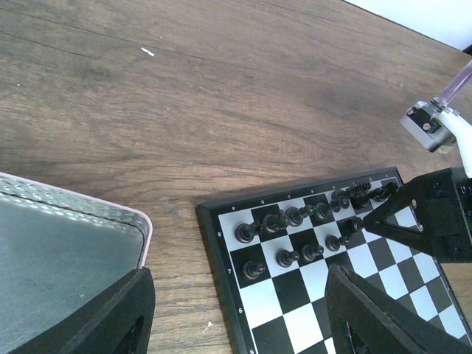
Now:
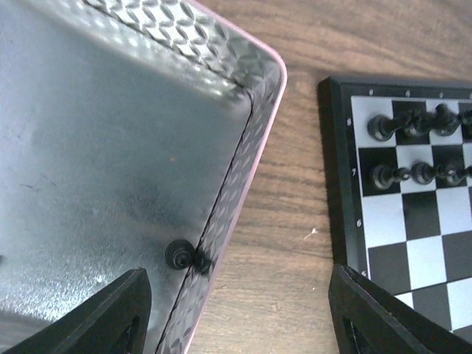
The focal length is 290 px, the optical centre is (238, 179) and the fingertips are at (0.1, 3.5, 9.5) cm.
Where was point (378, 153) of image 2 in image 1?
[247, 251]
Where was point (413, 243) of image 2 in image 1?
[288, 314]
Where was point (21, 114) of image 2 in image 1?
out of view
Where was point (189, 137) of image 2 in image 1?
[95, 273]
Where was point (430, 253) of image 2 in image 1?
[304, 319]
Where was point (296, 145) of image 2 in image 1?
[185, 258]
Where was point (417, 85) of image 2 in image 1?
[269, 194]
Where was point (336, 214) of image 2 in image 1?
[224, 307]
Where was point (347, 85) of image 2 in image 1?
[214, 208]
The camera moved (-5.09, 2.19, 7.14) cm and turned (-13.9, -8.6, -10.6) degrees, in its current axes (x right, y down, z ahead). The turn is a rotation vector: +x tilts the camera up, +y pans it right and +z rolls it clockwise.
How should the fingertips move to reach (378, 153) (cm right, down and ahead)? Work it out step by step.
In image 1: (247, 251)
Lens distortion: small
Without the rotation = (247, 251) rotated by (13.9, 8.6, 10.6) degrees = (283, 184)
Shift in x = 283 − 378 = -95 px
Pixels from centre = 283 − 238 = 45 px
Depth = (focal length × move right − pixels from centre × move ahead) / shift = (290 × (-5.09) − 45 × 7.14) / (-95) = (-1476.1 − 321.3) / (-95) = -1797.4 / (-95) = 18.9 cm
Right of the camera = (x − centre x) × depth / focal length = (378 − 238) × 18.9 / 290 = 9.1 cm
Down from the camera = (y − centre y) × depth / focal length = (153 − 179) × 18.9 / 290 = -1.7 cm
Offset = (right, down, depth) − fingertips = (9.1, -1.7, 18.9) − (0.1, 3.5, 9.5) = (9.0, -5.2, 9.4) cm
Between the fingers? no
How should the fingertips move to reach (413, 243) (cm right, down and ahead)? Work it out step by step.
In image 1: (288, 314)
Lens distortion: small
Without the rotation = (288, 314) rotated by (13.9, 8.6, 10.6) degrees = (310, 249)
Shift in x = 310 − 413 = -103 px
Pixels from centre = 310 − 238 = 72 px
Depth = (focal length × move right − pixels from centre × move ahead) / shift = (290 × (-5.09) − 72 × 7.14) / (-103) = (-1476.1 − 514.08) / (-103) = -1990.18 / (-103) = 19.3 cm
Right of the camera ≈ 11.8 cm
Down from the camera ≈ 4.3 cm
Offset = (right, down, depth) − fingertips = (11.8, 4.3, 19.3) − (0.1, 3.5, 9.5) = (11.7, 0.8, 9.8) cm
Between the fingers? no
